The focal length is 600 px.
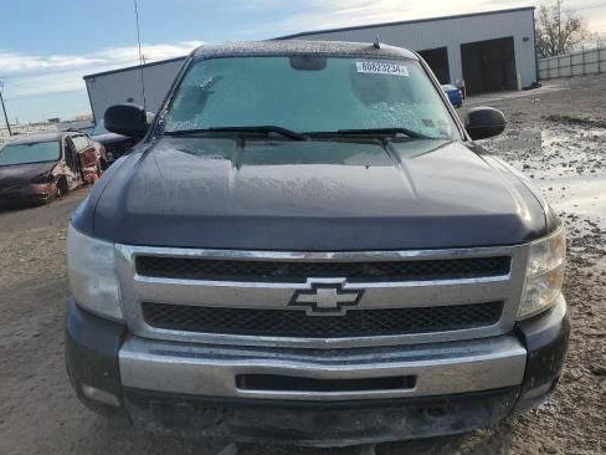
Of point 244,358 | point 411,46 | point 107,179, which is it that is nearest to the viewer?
point 244,358

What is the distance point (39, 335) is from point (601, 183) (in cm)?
722

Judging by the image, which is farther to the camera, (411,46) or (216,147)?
(411,46)

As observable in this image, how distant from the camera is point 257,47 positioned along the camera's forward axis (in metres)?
4.06

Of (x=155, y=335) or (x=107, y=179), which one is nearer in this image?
(x=155, y=335)

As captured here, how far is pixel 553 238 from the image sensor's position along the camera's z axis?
2.32 m

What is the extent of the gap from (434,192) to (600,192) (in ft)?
20.3

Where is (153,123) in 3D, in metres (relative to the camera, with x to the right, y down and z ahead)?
(-0.89, -0.62, 3.59)

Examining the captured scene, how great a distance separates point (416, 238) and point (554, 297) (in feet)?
2.36

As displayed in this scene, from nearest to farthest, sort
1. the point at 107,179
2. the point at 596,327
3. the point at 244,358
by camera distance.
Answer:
the point at 244,358
the point at 107,179
the point at 596,327

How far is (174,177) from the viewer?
8.21ft

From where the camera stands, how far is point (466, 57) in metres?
48.7

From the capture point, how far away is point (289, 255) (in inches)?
81.6

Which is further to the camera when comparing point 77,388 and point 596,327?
point 596,327

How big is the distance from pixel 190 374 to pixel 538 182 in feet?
25.2

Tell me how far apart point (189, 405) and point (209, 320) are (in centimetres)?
34

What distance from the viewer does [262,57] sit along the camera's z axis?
390cm

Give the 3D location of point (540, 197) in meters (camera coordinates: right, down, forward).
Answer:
(1.02, -0.13, 2.55)

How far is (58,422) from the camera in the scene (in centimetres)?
311

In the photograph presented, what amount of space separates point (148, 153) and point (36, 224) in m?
7.55

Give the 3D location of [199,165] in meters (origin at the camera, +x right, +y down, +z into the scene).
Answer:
(-0.46, -0.27, 2.65)

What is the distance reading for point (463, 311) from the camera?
2250 millimetres

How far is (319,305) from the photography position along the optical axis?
211cm
